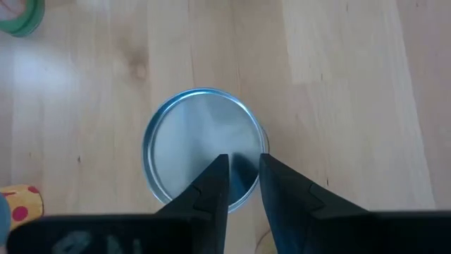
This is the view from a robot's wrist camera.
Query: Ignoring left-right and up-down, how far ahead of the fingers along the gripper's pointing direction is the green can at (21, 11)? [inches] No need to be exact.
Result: 8
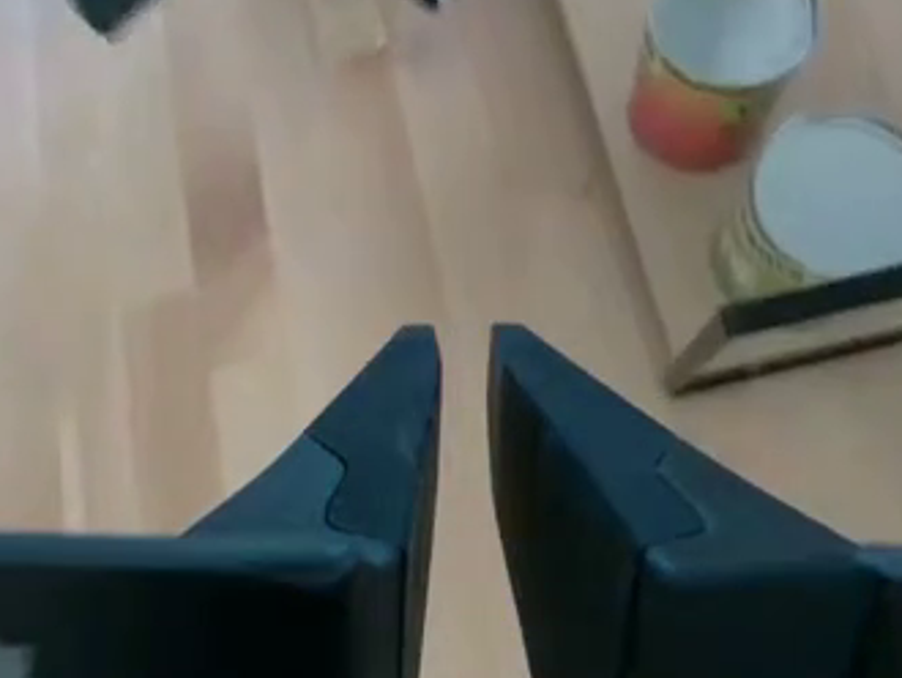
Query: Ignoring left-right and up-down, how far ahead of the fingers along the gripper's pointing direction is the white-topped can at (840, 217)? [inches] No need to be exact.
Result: 8
